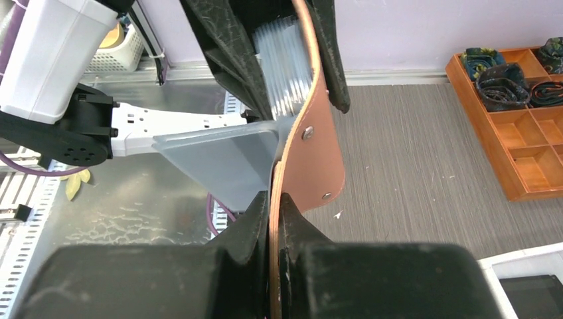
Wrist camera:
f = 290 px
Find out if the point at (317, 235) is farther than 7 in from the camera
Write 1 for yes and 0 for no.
0
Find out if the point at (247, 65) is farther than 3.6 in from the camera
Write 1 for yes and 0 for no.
1
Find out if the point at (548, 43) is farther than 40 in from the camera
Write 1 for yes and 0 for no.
0
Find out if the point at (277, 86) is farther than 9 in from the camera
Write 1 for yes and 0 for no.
0
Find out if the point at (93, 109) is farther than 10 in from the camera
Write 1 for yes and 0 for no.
1
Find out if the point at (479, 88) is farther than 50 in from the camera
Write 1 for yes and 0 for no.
0
